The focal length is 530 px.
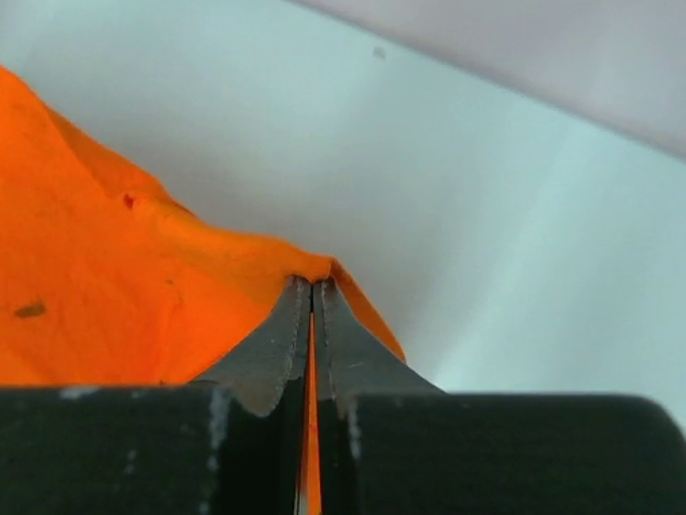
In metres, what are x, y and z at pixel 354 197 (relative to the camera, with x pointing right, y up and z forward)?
(0.010, 0.056, 0.493)

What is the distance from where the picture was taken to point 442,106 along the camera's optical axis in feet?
1.673

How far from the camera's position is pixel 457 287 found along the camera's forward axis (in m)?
0.466

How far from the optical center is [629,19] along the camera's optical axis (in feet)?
1.517

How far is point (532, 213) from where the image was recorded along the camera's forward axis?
18.77 inches

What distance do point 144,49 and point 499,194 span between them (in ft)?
1.332

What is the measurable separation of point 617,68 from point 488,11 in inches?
4.89

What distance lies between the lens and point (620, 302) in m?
0.453

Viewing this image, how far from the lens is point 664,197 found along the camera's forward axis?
47.2cm

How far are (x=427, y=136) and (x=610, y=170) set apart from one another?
0.540 ft

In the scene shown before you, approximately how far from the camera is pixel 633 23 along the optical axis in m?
0.462

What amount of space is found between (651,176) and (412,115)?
0.217 meters

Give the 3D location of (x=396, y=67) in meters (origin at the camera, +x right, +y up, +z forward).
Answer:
(0.052, 0.187, 0.523)

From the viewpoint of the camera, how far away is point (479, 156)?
49.4cm

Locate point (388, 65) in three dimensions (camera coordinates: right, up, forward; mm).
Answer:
(44, 189, 525)

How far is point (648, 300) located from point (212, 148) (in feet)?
1.368

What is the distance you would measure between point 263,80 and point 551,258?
325 millimetres

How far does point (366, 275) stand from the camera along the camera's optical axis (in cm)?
47.6
